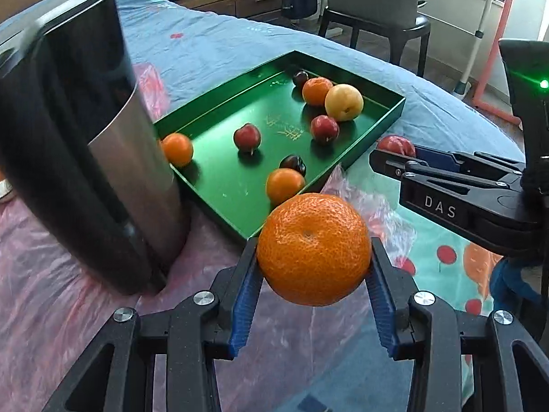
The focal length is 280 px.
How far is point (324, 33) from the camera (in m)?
1.222
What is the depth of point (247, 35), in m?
0.598
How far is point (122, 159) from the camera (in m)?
0.155
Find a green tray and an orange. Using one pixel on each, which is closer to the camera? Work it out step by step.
Green tray: pixel (225, 179), depth ≈ 30.2 cm
Orange: pixel (314, 243), depth ≈ 9.2 cm
Comparison: 9.2 < 30.2
Answer: orange
